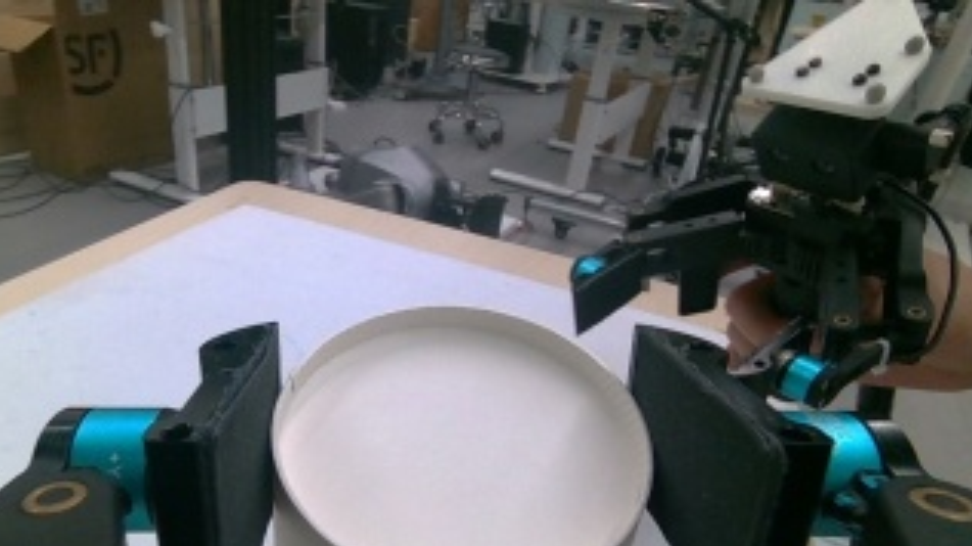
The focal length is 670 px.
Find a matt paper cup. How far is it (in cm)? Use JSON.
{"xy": [464, 461], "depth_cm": 8.8}
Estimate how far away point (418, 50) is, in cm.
410.2
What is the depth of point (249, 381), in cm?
8.7
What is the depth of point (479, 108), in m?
3.633
